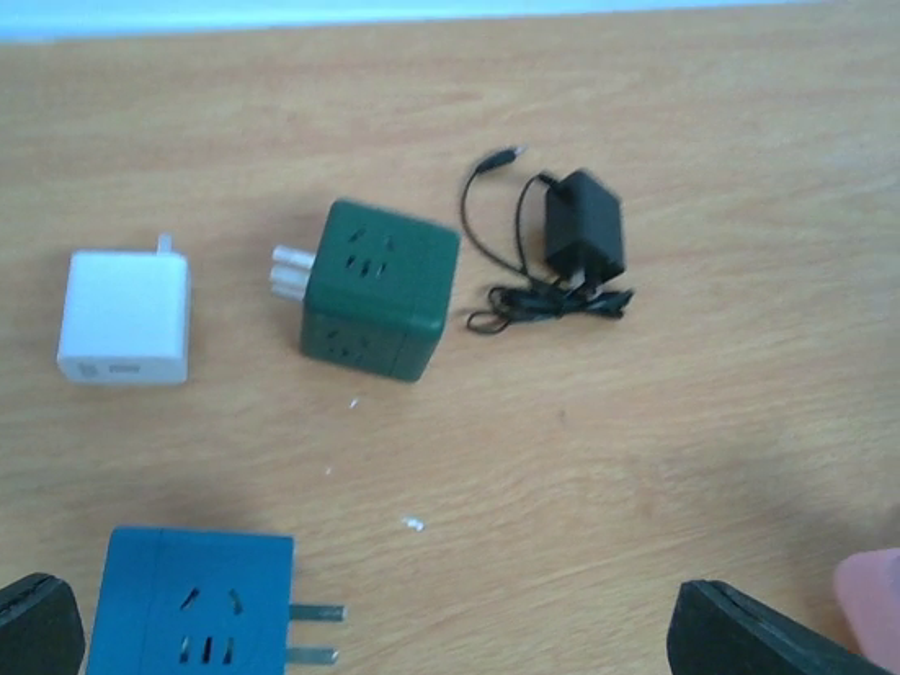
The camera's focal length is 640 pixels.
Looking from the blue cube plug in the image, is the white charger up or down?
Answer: up
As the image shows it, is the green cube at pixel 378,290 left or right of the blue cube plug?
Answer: right
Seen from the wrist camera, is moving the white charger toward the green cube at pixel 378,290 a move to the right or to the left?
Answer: right
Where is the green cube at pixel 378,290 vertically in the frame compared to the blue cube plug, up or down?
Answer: up
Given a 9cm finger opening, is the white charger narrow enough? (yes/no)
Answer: yes
